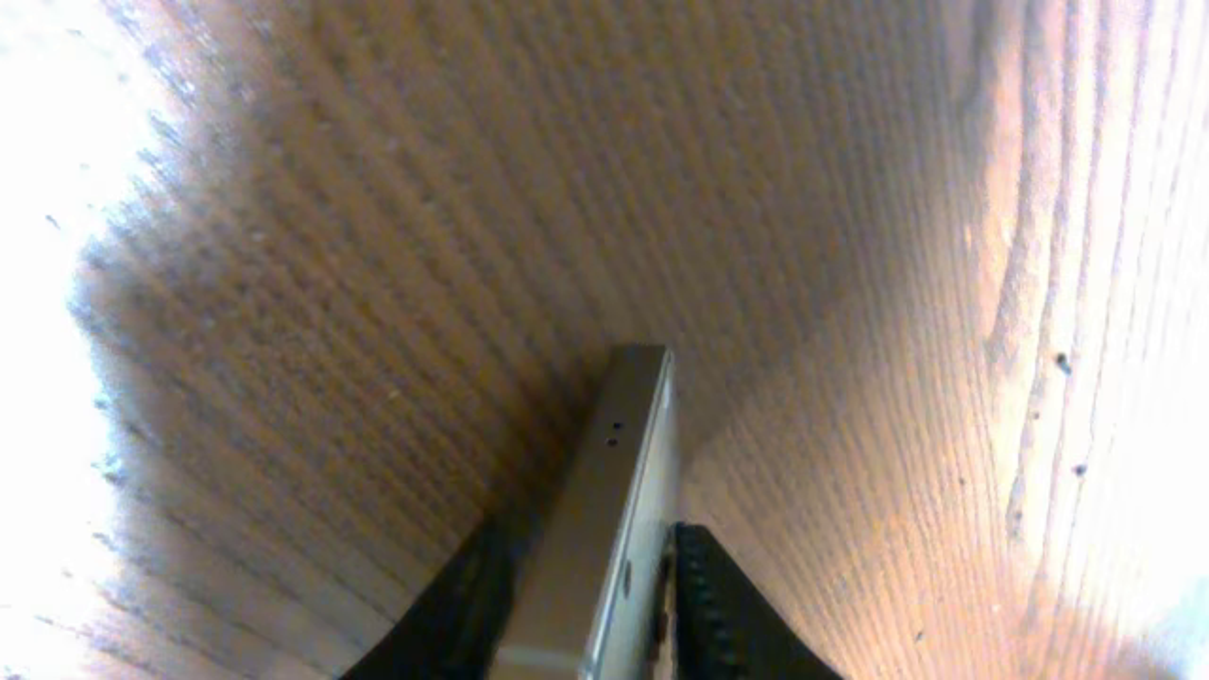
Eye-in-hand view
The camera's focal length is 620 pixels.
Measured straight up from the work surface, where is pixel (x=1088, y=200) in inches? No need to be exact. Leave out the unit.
0
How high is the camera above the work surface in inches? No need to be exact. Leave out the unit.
3
